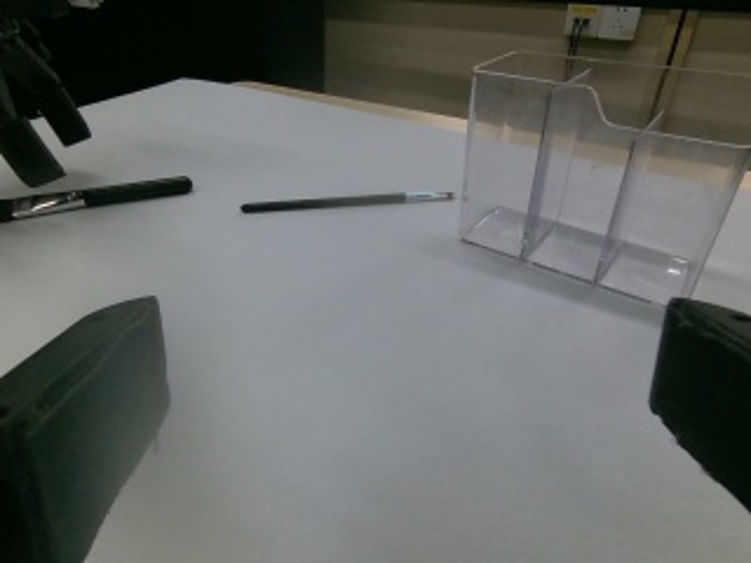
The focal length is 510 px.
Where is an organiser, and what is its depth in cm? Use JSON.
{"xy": [613, 144], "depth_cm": 23.0}
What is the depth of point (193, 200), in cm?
36.9
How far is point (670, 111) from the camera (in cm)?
26.2
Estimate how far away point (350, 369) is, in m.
0.225
